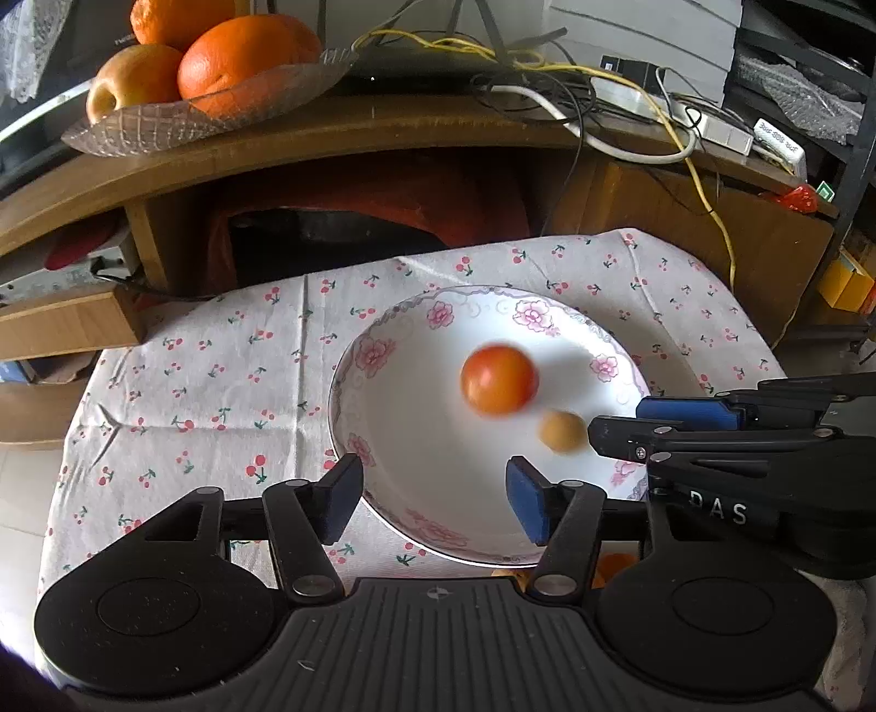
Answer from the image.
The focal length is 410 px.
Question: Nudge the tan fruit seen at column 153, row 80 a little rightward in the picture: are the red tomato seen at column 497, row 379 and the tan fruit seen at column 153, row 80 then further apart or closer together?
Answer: Closer together.

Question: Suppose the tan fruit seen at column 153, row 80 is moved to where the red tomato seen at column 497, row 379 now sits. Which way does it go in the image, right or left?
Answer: Right.

